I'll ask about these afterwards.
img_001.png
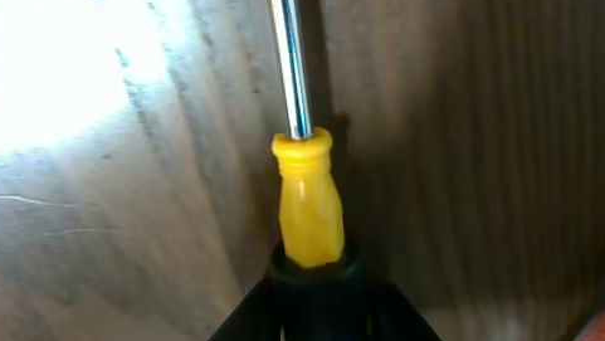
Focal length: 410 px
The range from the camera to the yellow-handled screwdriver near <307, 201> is 7.4 cm.
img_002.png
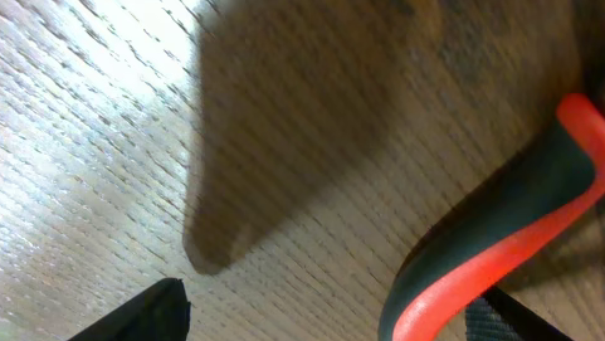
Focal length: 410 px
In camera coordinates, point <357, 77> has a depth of 6.6 cm.
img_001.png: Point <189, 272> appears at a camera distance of 9.4 cm.
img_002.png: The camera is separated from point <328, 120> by 7.2 cm.
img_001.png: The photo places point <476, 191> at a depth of 8.4 cm.
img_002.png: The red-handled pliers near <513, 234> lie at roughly 7.0 cm from the camera.
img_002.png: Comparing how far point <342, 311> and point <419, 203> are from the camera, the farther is point <342, 311>.
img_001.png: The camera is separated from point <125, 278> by 9.4 cm.
